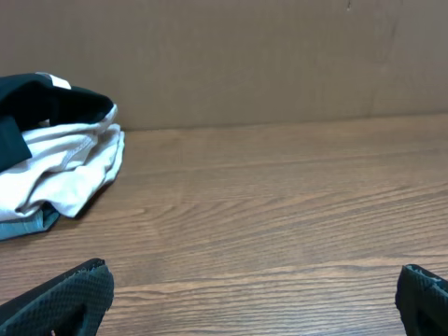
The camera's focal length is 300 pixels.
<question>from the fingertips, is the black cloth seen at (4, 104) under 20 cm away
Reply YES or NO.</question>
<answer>NO</answer>
